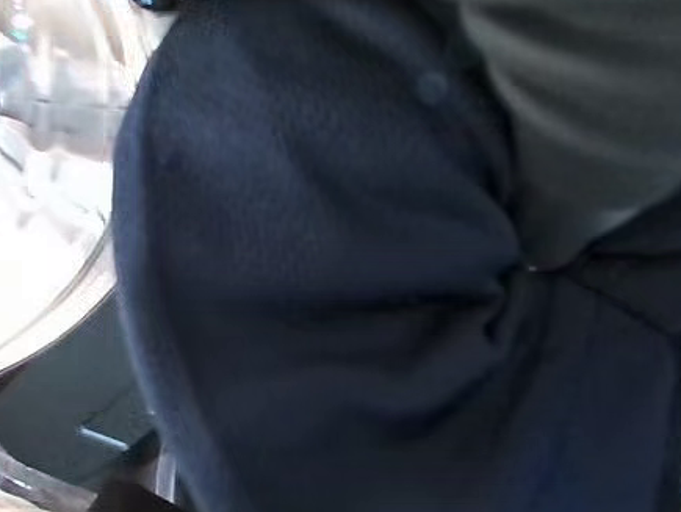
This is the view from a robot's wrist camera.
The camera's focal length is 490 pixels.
Where along the depth axis is the spot at pixel (482, 100), counting from the camera in cm?
7.8 cm

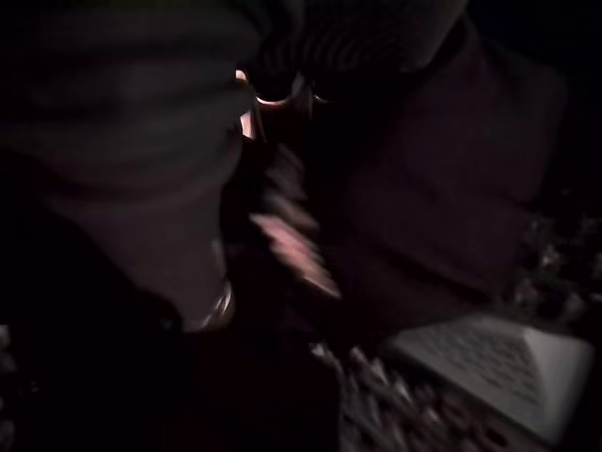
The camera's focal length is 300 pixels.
Where along the depth axis is the spot at pixel (139, 136), counting from the camera in cm?
7.8 cm

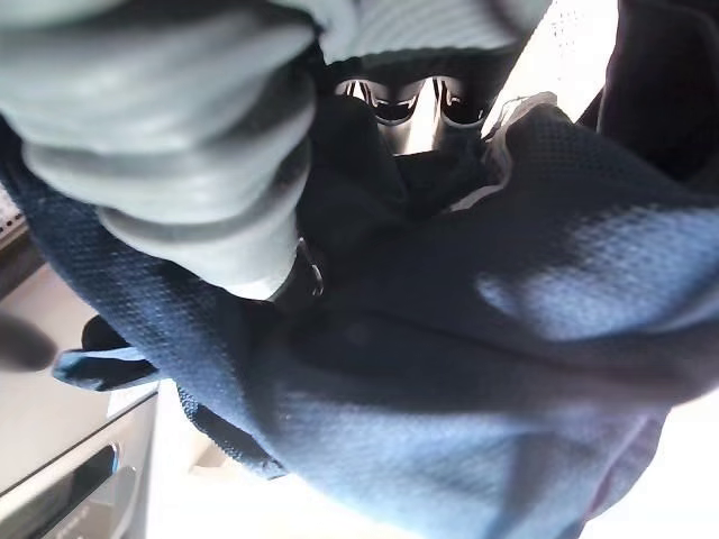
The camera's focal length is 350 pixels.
Where along the depth axis is the spot at pixel (488, 356), counting from the camera in cm?
7.3 cm

